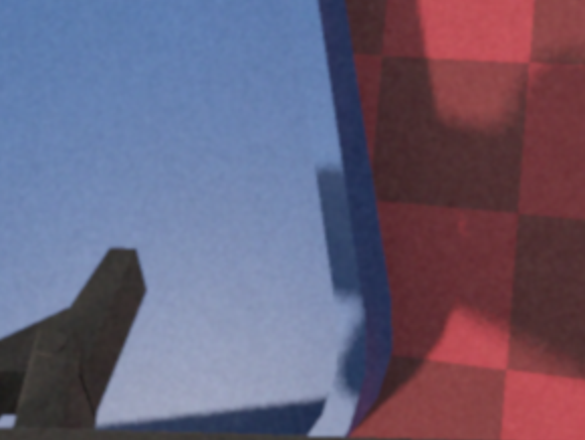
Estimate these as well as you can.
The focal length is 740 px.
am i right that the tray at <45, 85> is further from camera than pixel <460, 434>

Yep

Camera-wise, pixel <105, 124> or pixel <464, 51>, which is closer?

Pixel <464, 51>

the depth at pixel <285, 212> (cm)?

Approximately 20.3 centimetres

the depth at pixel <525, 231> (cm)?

Approximately 18.5 centimetres

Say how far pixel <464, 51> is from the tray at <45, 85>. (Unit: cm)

Approximately 12.4 centimetres

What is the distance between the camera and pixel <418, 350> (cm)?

Approximately 19.4 centimetres

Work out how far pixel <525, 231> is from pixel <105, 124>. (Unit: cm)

Approximately 12.3 centimetres

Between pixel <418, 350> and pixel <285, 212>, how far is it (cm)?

Approximately 5.1 centimetres

